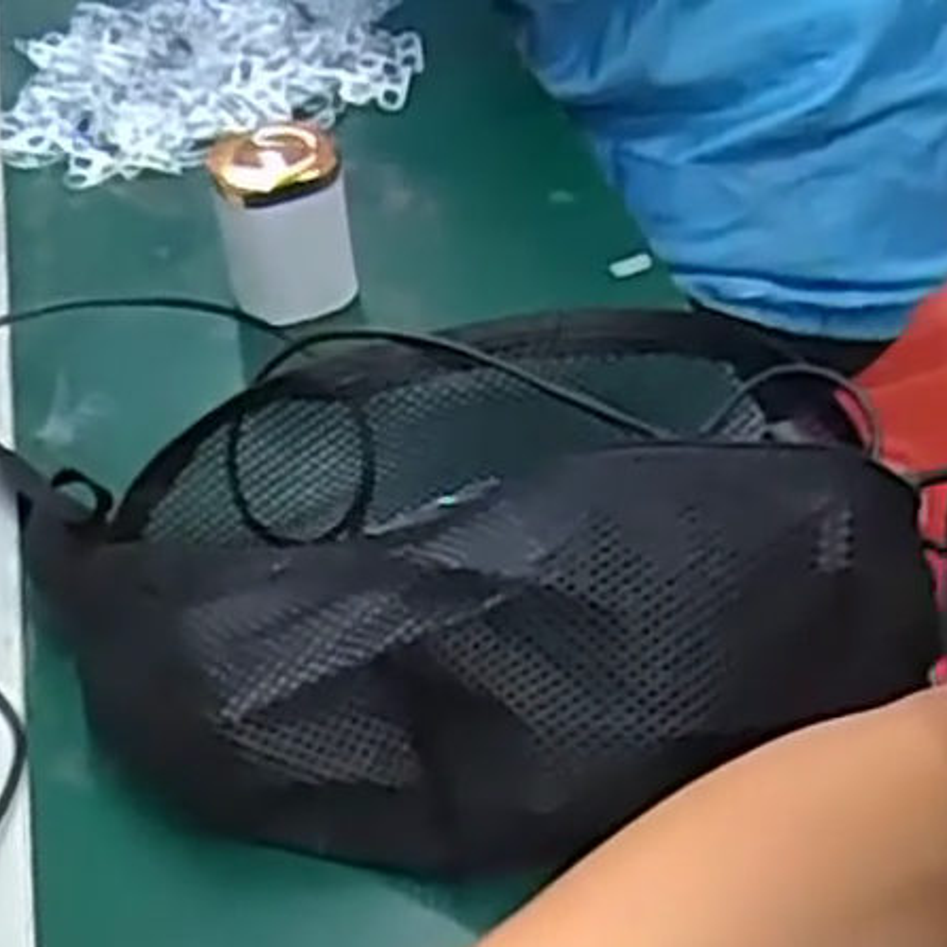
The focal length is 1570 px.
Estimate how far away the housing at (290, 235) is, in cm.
70.3
